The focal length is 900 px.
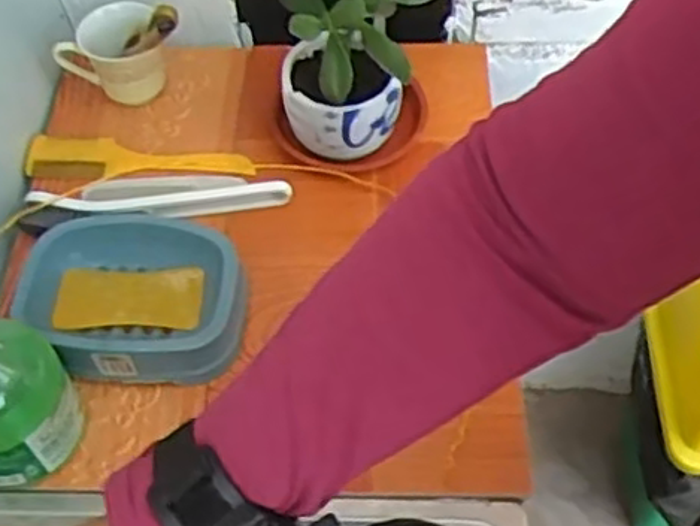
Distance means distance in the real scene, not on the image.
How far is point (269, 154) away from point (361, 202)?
0.092 m

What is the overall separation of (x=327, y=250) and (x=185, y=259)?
109 millimetres

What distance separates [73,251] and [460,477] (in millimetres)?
326

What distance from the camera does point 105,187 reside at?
743 millimetres

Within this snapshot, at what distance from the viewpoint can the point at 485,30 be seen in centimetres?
83.9

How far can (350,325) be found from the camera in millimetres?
365

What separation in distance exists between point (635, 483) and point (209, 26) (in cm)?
90.5

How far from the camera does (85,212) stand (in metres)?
0.695

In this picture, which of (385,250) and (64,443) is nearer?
(385,250)

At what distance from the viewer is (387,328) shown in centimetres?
36.2

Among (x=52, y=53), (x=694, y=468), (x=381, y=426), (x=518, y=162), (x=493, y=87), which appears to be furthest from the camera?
(x=694, y=468)

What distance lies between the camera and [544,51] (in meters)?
0.859

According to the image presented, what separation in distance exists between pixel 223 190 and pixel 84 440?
0.219 m

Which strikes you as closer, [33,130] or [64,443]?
[64,443]

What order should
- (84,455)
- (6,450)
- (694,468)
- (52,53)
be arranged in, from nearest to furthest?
(6,450) < (84,455) < (52,53) < (694,468)

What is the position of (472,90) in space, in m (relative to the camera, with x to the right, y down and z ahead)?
(0.117, -0.165, 0.856)

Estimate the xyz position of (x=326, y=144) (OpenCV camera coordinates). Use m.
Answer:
(-0.019, -0.095, 0.714)

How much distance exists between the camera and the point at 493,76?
2.834 feet

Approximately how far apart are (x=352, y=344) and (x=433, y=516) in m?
0.248

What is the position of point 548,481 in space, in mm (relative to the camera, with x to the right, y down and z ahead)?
(283, 311, 1285)

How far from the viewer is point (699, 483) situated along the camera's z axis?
38.81 inches

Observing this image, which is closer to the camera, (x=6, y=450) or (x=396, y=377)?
(x=396, y=377)

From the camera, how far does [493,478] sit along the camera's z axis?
578 mm
